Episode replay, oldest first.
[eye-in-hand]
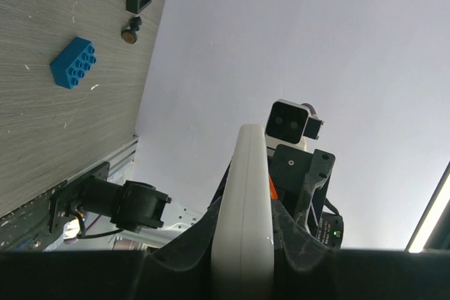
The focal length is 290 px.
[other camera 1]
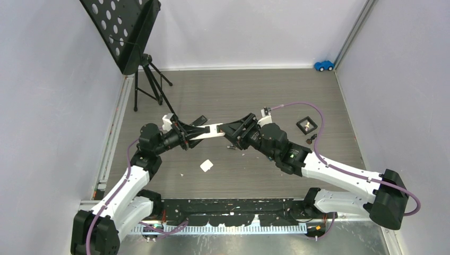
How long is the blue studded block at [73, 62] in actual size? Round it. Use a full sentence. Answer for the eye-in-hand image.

The overall length of the blue studded block at [73, 62] works out to 7cm.

